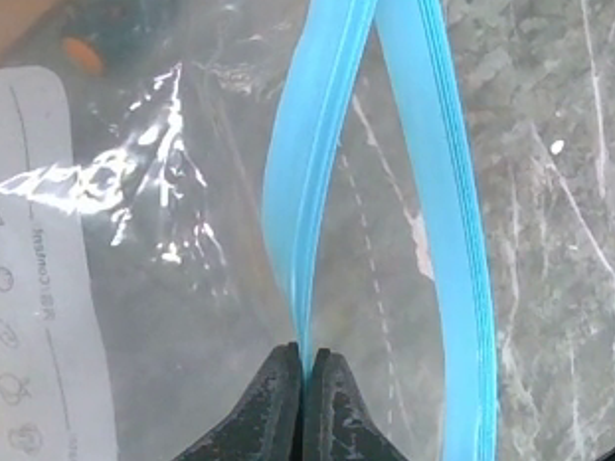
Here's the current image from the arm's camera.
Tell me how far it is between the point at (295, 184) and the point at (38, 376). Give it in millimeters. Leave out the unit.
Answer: 195
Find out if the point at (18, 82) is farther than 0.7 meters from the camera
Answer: no
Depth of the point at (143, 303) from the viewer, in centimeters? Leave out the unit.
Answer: 31.3
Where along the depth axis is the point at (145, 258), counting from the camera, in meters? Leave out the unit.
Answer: 0.316
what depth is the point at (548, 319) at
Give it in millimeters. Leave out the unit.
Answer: 372
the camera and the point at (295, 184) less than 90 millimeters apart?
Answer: no
